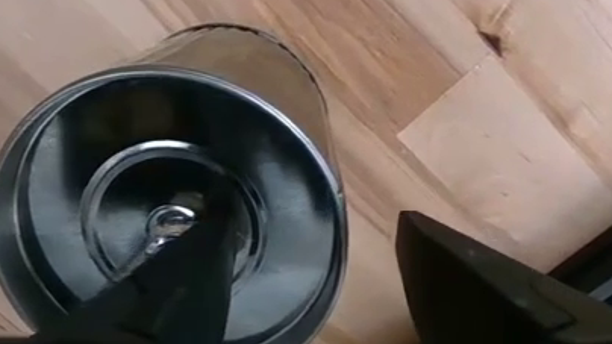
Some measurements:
<question>Give me the depth of the surface at column 315, row 255. Report lengths in cm. Just the number.</question>
<answer>10.8</answer>
<question>What's the z-distance of the surface at column 115, row 62 from the camera, in cm? Just the number.</question>
<answer>16.9</answer>
<question>What's the range from the camera to the surface at column 293, row 25, in cm? Just the number.</question>
<answer>16.6</answer>
<question>What's the distance from my viewpoint to the surface at column 282, row 237, in cm? Just the number.</question>
<answer>10.6</answer>
<question>How far would I have to move to get from the surface at column 115, row 62 to the surface at column 282, row 237 in a straight line, in cm? Just the number.</question>
<answer>10.3</answer>
<question>How far does the surface at column 46, row 276 lie from the point of view of this shot, in cm? Just the number.</question>
<answer>11.0</answer>
<question>What is the distance between the surface at column 259, row 329 and the surface at column 46, row 276, measured point to point, in cm? Just the number.</question>
<answer>5.1</answer>
<question>What's the range from the camera to the surface at column 0, row 176, in cm? Just the number.</question>
<answer>9.8</answer>
